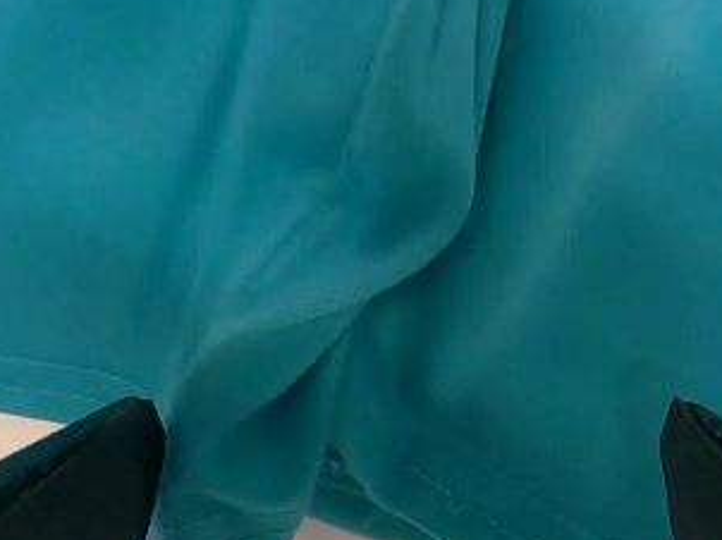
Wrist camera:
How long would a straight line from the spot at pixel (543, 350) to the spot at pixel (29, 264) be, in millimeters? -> 100 mm.
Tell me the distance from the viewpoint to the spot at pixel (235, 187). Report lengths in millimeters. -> 161 mm.
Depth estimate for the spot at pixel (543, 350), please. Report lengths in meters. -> 0.172 m.
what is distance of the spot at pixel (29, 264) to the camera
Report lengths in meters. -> 0.187 m.
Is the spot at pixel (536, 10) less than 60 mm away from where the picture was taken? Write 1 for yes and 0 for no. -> 0
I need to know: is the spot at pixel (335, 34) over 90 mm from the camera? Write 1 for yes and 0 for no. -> 1
